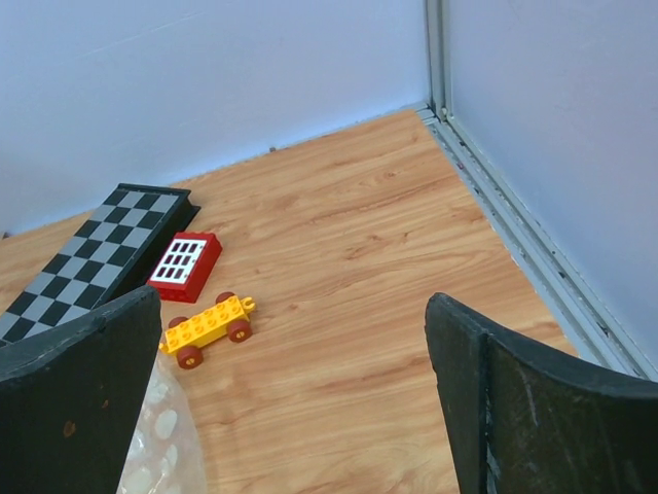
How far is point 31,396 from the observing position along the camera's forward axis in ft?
0.255

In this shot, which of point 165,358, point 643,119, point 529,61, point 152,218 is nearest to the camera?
point 643,119

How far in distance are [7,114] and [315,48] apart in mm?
484

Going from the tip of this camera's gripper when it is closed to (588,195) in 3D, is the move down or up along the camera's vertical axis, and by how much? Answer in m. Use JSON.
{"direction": "up", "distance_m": 0.069}

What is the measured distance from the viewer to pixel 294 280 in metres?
0.561

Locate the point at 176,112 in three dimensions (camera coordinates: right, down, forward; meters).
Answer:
(-0.248, -0.218, 0.703)

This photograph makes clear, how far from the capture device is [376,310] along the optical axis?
0.506 meters

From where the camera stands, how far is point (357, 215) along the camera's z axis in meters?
0.614

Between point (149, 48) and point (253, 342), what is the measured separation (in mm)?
451

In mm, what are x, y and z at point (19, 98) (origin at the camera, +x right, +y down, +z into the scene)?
(-466, -223, 634)

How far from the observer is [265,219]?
650 millimetres

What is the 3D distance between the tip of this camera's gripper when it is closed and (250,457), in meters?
0.340

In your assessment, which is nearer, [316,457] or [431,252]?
[316,457]

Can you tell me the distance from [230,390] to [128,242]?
11.29 inches

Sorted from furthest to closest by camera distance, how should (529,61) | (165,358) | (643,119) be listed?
1. (165,358)
2. (529,61)
3. (643,119)

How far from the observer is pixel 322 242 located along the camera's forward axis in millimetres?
595

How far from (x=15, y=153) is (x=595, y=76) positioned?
0.803 m

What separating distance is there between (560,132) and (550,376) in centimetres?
46.1

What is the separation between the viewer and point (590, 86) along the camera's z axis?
15.74 inches

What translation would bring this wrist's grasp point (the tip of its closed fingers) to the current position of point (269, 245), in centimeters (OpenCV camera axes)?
(-7.0, -1.9, 46.3)

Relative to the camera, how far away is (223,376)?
490 mm

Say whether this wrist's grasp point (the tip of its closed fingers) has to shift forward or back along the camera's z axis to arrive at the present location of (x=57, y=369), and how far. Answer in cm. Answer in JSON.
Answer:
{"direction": "back", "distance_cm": 6.4}

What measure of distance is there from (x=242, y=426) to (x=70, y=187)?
560 millimetres

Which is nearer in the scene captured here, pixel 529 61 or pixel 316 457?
pixel 316 457

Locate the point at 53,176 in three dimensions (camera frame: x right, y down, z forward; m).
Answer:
(-0.473, -0.121, 0.732)

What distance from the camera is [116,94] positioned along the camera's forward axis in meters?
0.662
